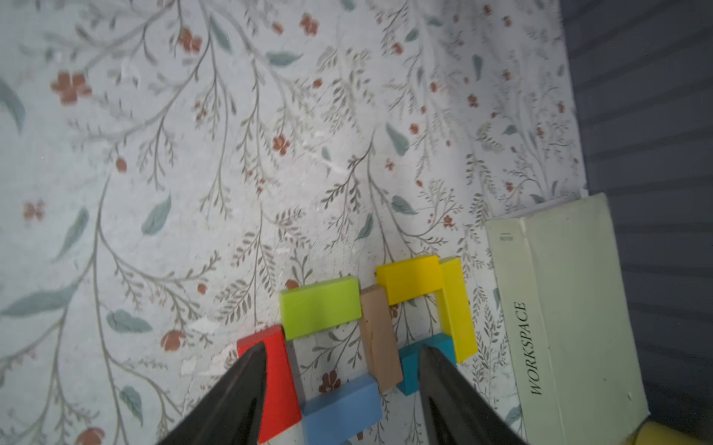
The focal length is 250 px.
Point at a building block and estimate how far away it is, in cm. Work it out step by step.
Pixel: (380, 328)
Edge pixels: (362, 342), (395, 336)
Size in pixels = sqrt((395 - 362)**2 + (342 - 336)**2) = 34 px
Physical size ~ 2.8 cm
Depth = focal length * physical size / size in pixels = 250 * 2.8 / 34 = 20.6 cm
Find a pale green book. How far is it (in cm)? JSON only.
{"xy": [571, 308], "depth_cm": 27.7}
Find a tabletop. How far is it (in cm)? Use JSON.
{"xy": [193, 154], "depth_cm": 17.2}
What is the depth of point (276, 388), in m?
0.169
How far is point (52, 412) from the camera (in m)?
0.134
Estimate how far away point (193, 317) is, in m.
0.164
